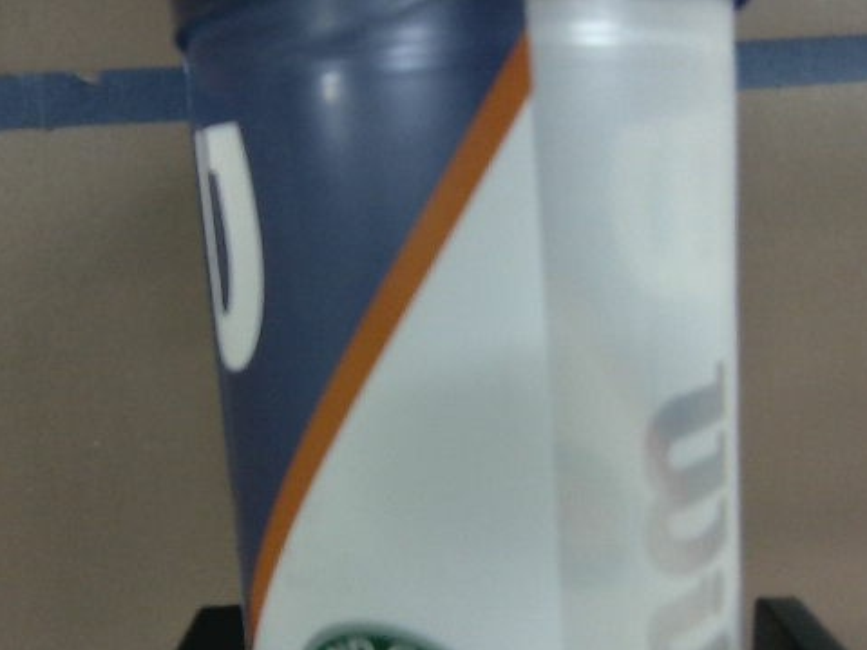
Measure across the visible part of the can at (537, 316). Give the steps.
True size ≈ 6.8 cm
Edge pixels: (212, 316), (737, 316)
Size in the image = 737 - 212 = 525 px
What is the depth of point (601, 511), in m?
0.09
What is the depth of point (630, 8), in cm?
9.1
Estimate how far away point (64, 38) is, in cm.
15.0
